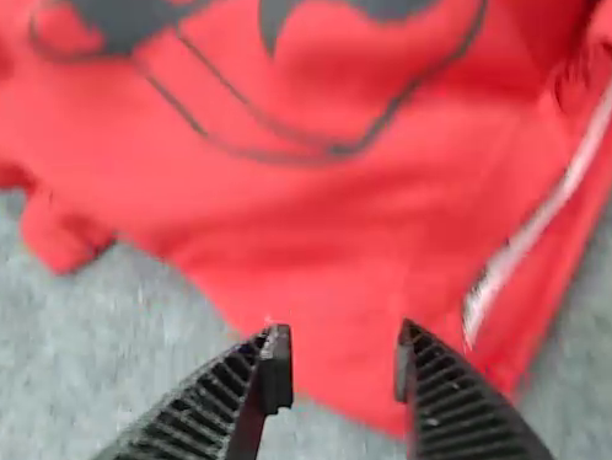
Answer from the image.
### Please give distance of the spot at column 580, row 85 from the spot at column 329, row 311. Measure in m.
about 0.109 m

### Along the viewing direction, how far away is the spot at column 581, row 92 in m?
about 0.181 m

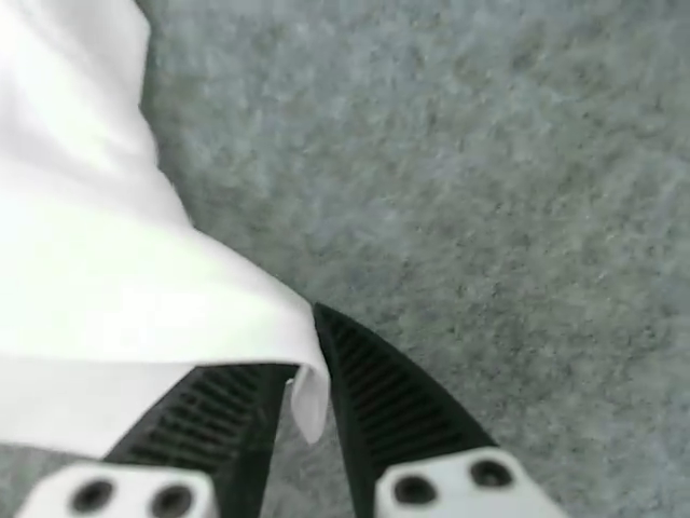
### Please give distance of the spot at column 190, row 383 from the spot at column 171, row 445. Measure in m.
about 0.016 m

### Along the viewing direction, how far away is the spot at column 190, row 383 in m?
about 0.098 m

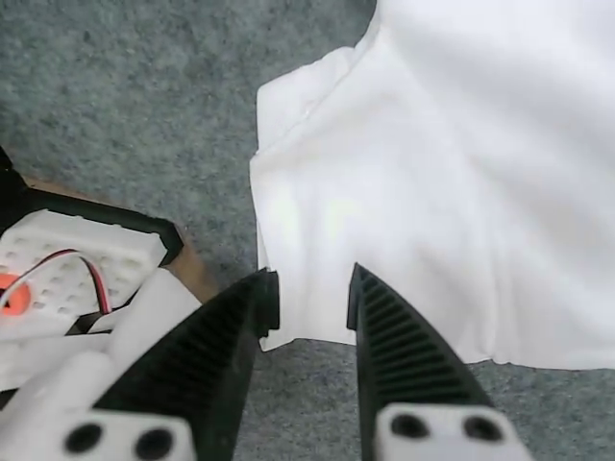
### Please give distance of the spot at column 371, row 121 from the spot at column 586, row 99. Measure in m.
about 0.069 m

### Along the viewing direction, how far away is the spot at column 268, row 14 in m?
about 0.138 m

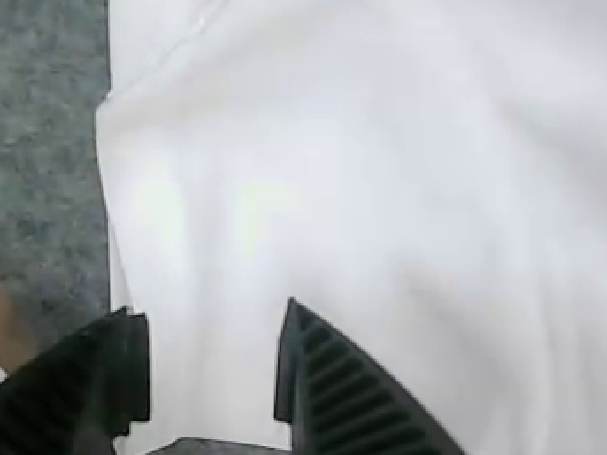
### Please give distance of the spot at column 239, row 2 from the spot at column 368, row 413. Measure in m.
about 0.077 m

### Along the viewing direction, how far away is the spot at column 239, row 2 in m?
about 0.145 m

